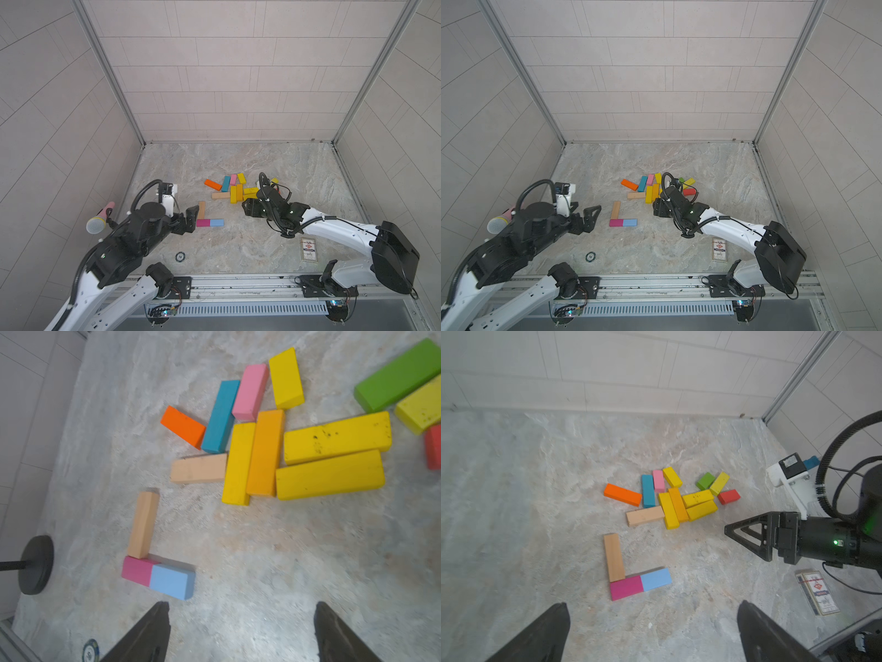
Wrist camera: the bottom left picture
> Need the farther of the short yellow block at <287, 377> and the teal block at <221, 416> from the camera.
the teal block
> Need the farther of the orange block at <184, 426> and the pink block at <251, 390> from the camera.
the orange block
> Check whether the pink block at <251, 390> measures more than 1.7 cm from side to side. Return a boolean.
true
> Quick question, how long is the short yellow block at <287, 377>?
6.4 cm
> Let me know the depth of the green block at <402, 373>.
16.9 cm
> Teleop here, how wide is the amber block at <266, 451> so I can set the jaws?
3.3 cm
